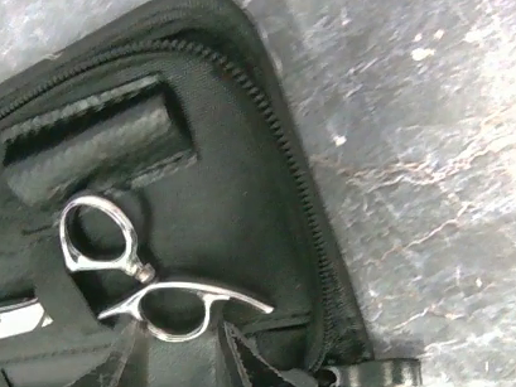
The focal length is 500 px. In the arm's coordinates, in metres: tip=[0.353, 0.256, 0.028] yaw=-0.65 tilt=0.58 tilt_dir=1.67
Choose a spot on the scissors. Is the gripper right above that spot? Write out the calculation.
Scissors: pixel (129, 262)
Where the gripper would land: (190, 323)
Offset right in the image: about -0.016 m
Offset up in the image: about 0.021 m
Image right, in the arm's axes = (cos(yaw), sin(yaw)) = (cos(-0.65), sin(-0.65)) = (0.796, -0.605)
Image up, in the arm's axes = (-sin(yaw), cos(yaw)) = (0.605, 0.796)
Move = offset right * image right + offset up * image up = -0.016 * (0.796, -0.605) + 0.021 * (0.605, 0.796) = (0.000, 0.026) m
New position = tip + move = (0.353, 0.256) + (0.000, 0.026) = (0.353, 0.282) m
Distance to move = sqrt(0.000^2 + 0.026^2) = 0.026 m
Lined up (within 0.02 m)? 0.026 >= 0.02, so no
